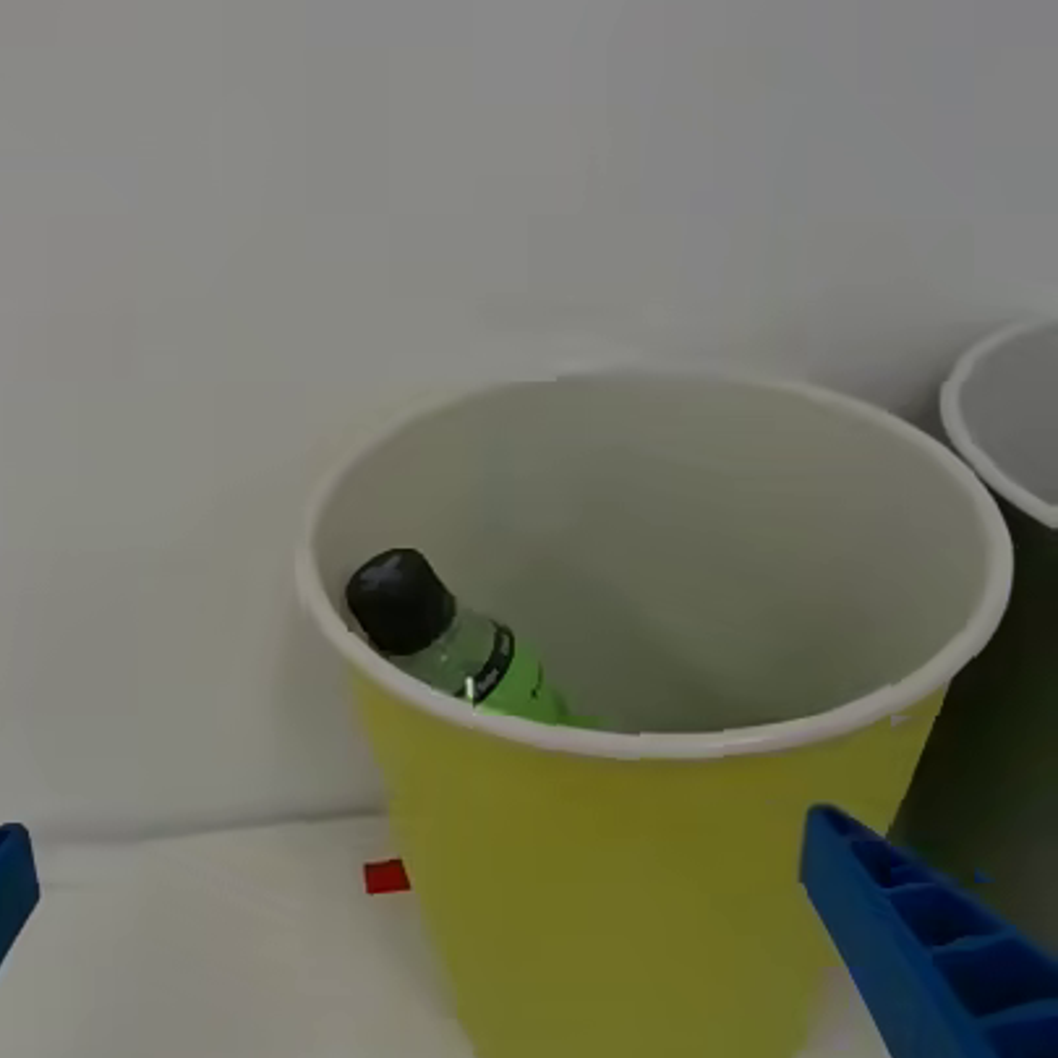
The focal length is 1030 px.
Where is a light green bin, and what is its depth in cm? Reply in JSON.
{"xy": [641, 941], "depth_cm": 30.2}
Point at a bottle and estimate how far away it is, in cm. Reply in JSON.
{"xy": [461, 641], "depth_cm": 32.5}
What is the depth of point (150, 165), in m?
0.35
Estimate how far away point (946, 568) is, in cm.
30.7
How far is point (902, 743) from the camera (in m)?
0.27
